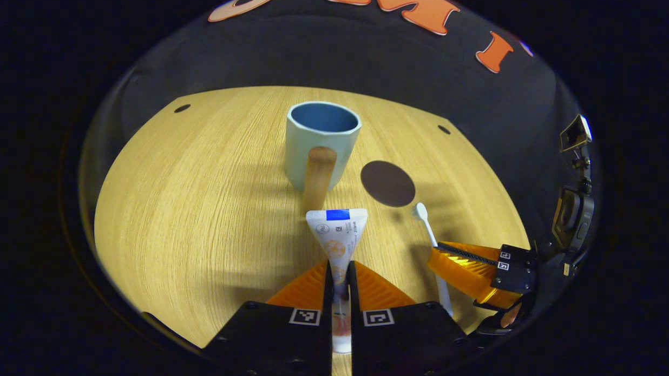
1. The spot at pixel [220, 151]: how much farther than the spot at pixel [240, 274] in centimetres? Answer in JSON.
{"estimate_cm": 9.0}
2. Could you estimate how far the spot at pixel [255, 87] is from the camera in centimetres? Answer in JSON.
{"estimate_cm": 42.3}
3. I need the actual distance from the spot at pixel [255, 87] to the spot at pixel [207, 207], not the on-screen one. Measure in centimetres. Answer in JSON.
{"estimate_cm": 47.7}
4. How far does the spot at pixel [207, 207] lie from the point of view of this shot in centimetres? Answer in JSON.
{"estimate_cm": 16.8}
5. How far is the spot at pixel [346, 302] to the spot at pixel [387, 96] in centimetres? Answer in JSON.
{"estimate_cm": 63.0}
